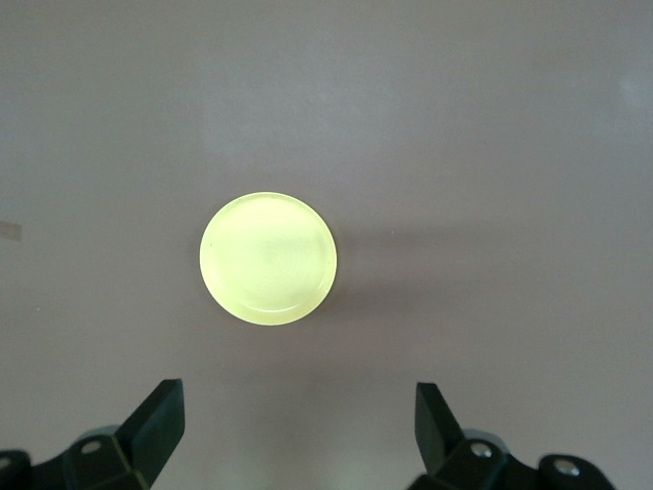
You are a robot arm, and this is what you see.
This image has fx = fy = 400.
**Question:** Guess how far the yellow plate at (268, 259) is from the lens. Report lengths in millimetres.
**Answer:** 548 millimetres

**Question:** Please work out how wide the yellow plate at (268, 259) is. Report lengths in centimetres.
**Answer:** 18.7 centimetres

